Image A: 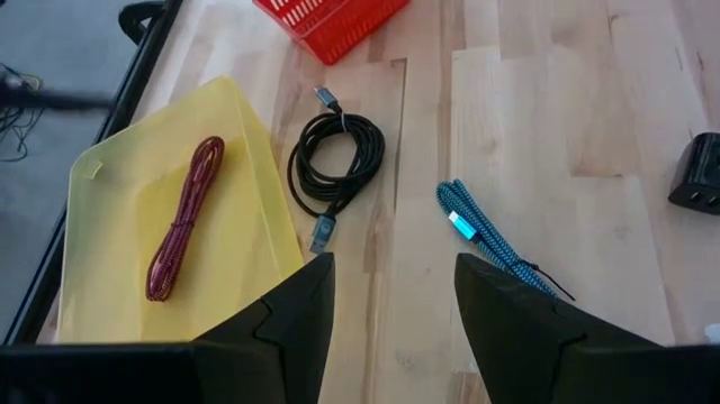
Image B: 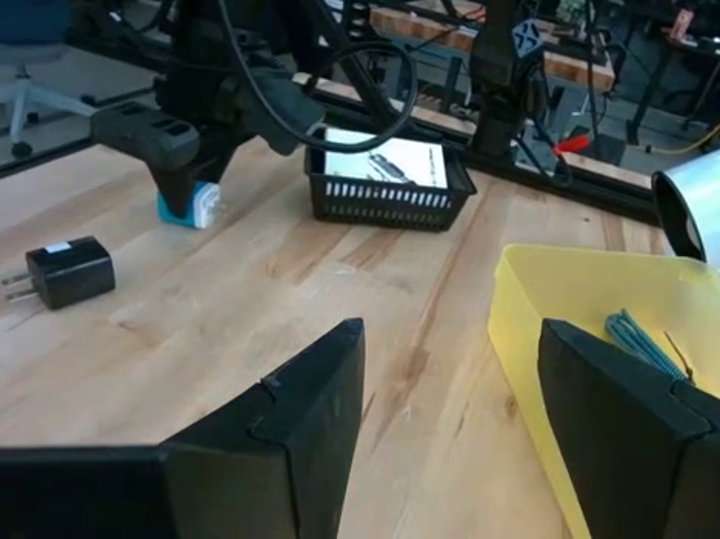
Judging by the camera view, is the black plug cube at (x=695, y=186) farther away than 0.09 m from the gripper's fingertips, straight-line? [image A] Yep
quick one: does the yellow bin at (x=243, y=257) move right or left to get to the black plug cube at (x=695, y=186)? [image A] right
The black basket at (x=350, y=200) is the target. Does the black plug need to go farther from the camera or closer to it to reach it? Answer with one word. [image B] farther
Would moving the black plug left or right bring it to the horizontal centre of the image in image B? right
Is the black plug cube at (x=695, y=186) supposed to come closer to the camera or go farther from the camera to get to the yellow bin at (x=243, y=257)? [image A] farther
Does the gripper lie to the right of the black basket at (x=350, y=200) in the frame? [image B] Yep
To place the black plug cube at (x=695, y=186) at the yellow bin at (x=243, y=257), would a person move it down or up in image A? down
